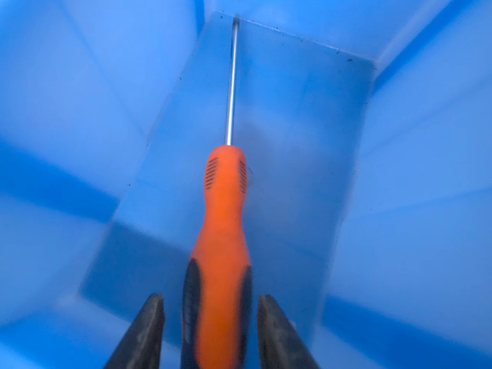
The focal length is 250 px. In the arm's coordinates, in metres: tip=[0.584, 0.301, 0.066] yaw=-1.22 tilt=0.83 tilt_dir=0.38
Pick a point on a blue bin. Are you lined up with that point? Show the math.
Blue bin: at (439, 132)
Where the gripper would land, going straight down: (206, 305)
Gap right in the picture ≈ 0.092 m
Gap up in the picture ≈ 0.058 m
Picture right, in the arm's axes = (cos(yaw), sin(yaw)) = (cos(-1.22), sin(-1.22)) = (0.344, -0.939)
Picture up, in the arm's axes = (-sin(yaw), cos(yaw)) = (0.939, 0.344)
Move = gap right × picture right + gap up × picture up = 0.092 × (0.344, -0.939) + 0.058 × (0.939, 0.344) = (0.086, -0.066) m
Target = tip + move = (0.584, 0.301) + (0.086, -0.066) = (0.670, 0.235) m
Distance to move = √(0.086² + (-0.066)²) = 0.108 m
Lined up (within 0.02 m)? 0.108 ≥ 0.02, so no
